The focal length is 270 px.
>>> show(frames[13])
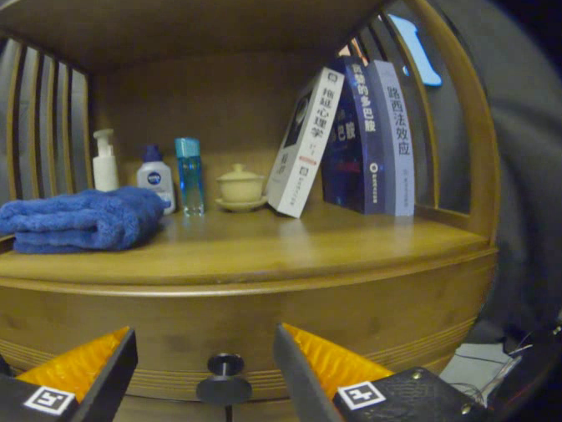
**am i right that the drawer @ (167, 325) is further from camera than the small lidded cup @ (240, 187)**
Nope

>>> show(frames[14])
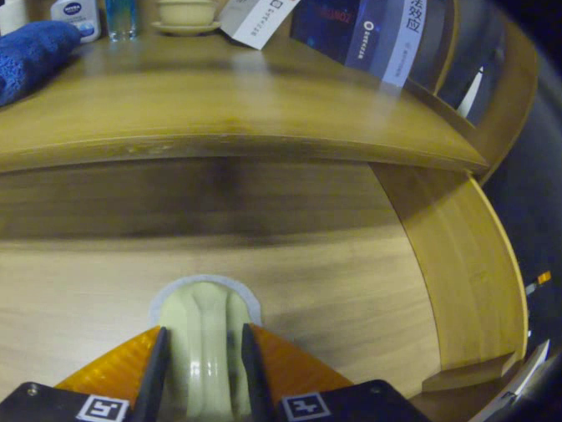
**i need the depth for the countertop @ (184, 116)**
That's 4.9 in.

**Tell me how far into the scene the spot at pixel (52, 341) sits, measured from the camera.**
It's 4.7 in away.

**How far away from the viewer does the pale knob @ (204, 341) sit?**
4.8 in, roughly.

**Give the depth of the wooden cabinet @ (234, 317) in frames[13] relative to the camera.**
That's 6.6 in.

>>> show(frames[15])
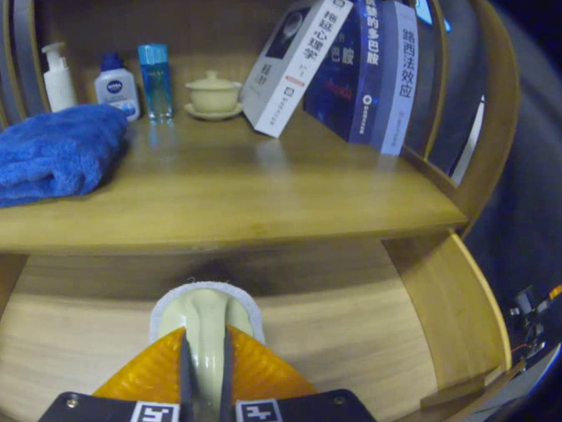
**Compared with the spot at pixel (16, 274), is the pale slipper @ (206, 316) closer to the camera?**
Yep

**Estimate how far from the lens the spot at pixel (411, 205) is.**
Somewhere near 9.9 in.

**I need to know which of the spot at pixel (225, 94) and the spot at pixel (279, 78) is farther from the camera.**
The spot at pixel (225, 94), it's more distant.

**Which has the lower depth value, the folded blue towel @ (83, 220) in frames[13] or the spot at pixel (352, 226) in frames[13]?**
Going with the folded blue towel @ (83, 220) in frames[13].

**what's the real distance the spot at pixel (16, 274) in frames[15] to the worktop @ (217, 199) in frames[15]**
Estimated: 11.1 in.

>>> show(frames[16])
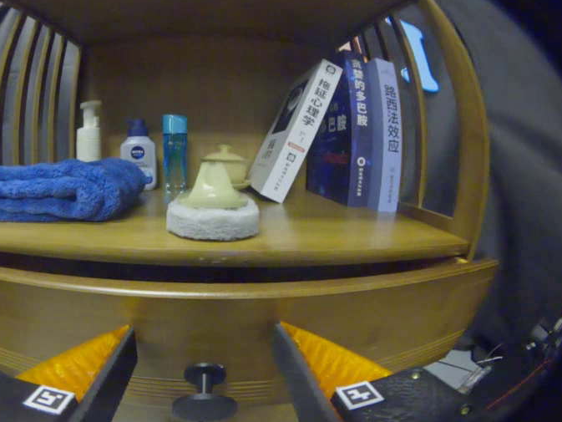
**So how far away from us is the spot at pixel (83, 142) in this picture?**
Roughly 14.1 in.

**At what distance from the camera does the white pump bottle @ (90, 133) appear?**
I'd estimate 14.2 in.

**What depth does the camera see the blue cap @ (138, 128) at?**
The blue cap @ (138, 128) sits about 15.2 in away.

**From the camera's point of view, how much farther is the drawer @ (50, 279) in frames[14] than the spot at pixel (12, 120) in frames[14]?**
2.1 in, approximately.

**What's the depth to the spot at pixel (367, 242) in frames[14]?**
I'd estimate 10.4 in.

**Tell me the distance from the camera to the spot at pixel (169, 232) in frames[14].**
About 8.2 in.

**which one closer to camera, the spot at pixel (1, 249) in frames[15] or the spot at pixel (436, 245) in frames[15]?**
Pretty sure it's the spot at pixel (1, 249) in frames[15].

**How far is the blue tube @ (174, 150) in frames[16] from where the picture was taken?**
Depth: 15.5 in.

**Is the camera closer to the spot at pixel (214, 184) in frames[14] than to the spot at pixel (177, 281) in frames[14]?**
Nope

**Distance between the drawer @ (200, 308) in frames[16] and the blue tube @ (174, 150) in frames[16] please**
13.2 in

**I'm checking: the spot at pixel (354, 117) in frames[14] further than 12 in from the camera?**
Nope

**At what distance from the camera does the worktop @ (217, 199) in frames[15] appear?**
It's about 8.4 in away.

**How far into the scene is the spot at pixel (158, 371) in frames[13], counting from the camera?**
Its depth is about 6.5 in.

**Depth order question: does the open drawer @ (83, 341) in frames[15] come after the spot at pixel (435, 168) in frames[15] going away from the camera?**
Nope

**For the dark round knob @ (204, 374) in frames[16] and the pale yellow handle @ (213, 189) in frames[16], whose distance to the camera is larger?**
The pale yellow handle is more distant.

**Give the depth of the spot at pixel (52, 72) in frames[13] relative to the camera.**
Roughly 10.8 in from the viewpoint.

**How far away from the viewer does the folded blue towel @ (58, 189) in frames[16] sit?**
It's roughly 7.0 in from the lens.

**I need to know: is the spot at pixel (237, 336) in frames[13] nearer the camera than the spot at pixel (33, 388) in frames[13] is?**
Nope

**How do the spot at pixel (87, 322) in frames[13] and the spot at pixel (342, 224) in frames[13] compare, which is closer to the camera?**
That's the spot at pixel (87, 322) in frames[13].

